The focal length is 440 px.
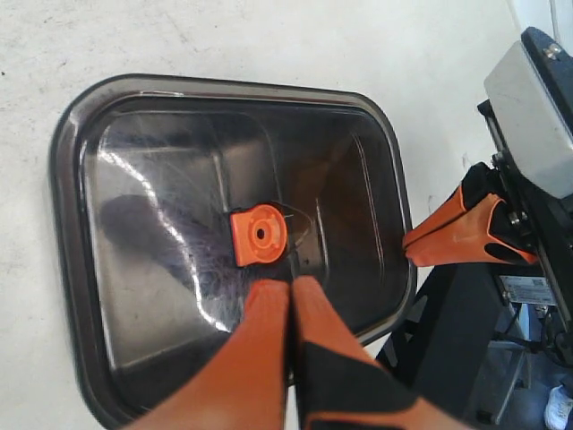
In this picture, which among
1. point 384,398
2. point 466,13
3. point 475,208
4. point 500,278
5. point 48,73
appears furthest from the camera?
point 466,13

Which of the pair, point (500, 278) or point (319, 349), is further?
point (500, 278)

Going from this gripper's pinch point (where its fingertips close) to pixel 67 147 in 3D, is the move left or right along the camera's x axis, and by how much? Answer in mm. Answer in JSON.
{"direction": "left", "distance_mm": 86}

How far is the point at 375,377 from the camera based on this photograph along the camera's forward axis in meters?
0.07

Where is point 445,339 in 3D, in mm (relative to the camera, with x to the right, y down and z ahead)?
(176, 160, 490)

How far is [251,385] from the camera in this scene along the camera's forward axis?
0.227 feet

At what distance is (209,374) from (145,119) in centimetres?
16.4

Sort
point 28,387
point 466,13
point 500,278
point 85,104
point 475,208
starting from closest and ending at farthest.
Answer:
1. point 85,104
2. point 28,387
3. point 475,208
4. point 500,278
5. point 466,13

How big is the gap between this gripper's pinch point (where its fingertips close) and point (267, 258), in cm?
9.8

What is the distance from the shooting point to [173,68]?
11.18 inches

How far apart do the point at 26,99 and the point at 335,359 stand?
217 millimetres

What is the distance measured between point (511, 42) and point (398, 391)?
2.507 ft

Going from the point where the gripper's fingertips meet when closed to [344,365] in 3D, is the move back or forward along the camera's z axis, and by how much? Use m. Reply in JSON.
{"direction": "back", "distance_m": 0.044}

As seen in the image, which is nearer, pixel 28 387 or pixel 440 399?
pixel 28 387

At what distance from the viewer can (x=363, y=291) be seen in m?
0.31

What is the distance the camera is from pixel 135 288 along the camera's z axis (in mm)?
248

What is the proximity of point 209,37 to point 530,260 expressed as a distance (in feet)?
0.81

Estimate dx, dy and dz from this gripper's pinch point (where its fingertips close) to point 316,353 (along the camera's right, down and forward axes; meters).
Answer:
(0.004, -0.003, -0.040)

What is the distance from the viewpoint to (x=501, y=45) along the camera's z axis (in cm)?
66.8

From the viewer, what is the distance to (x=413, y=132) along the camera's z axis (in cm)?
47.0

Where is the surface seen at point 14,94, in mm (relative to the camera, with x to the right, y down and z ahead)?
(-135, -50, 222)

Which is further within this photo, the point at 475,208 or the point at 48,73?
the point at 475,208

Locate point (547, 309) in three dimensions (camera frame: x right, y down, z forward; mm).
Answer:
(301, 132, 512)

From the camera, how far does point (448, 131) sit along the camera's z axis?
0.52m

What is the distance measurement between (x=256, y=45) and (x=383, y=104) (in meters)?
0.16

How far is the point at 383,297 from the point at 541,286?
259 millimetres

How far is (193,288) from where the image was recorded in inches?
10.52
